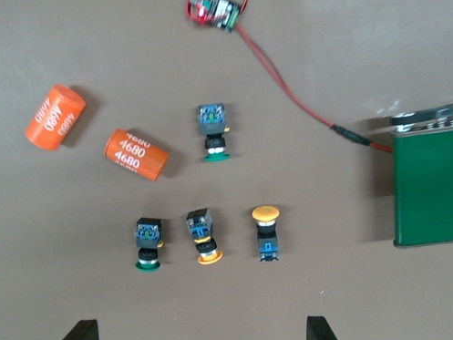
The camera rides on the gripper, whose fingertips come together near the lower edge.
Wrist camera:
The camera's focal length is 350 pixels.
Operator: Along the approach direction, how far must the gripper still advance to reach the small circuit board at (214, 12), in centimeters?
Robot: Still 32 cm.
